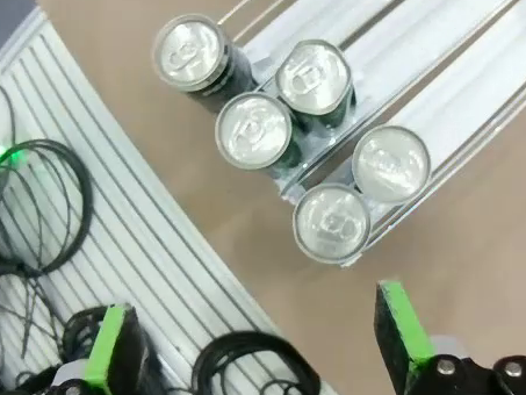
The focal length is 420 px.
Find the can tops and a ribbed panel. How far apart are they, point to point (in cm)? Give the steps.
Can tops: at (253, 128), depth ≈ 27.5 cm
Ribbed panel: at (93, 213), depth ≈ 60.0 cm
Gap across the image ≈ 28.8 cm
Depth gap = 60.0 − 27.5 = 32.5 cm
Straight-line distance = √(gap across the image² + depth gap²) = √(28.8² + 32.5²) = 43.4 cm
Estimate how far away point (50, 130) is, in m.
0.610
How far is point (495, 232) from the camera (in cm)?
38.5
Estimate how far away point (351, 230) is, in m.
0.266
